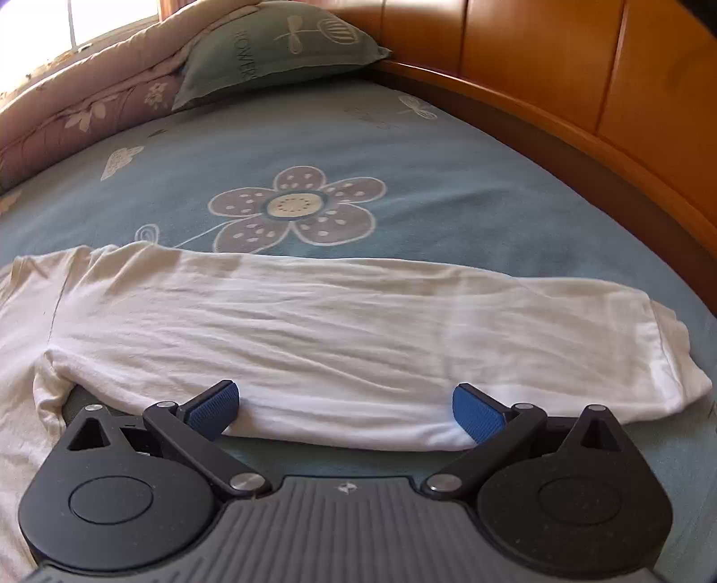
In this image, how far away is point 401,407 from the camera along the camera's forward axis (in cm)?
14.0

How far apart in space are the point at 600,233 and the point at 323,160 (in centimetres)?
29.1

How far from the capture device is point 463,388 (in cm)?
12.7

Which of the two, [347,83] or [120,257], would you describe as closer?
[120,257]

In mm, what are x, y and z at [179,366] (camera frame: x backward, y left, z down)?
(-159, 89, 30)

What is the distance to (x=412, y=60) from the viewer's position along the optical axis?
0.501 metres

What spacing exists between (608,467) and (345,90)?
67.2cm

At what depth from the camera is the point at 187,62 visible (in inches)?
21.21

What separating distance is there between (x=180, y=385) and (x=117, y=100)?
0.755 m

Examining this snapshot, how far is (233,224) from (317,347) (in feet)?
0.495

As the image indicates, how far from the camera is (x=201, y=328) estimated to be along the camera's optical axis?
0.583 feet

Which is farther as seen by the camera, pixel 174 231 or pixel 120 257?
pixel 174 231

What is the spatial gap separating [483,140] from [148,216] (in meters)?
0.411

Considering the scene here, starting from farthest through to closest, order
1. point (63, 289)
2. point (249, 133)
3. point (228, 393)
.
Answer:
1. point (249, 133)
2. point (63, 289)
3. point (228, 393)

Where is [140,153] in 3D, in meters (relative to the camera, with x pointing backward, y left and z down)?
(-0.401, 0.317, -0.238)

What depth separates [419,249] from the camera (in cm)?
21.9

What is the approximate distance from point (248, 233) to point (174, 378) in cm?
13.3

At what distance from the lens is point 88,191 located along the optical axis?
13.22 inches

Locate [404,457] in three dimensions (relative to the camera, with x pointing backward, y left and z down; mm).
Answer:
(-132, -24, 64)

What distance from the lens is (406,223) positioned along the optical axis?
241mm

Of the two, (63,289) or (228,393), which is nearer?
(228,393)

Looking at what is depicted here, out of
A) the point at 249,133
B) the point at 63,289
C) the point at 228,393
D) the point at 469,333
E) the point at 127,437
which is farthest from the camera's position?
the point at 249,133

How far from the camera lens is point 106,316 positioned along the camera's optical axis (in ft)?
0.607
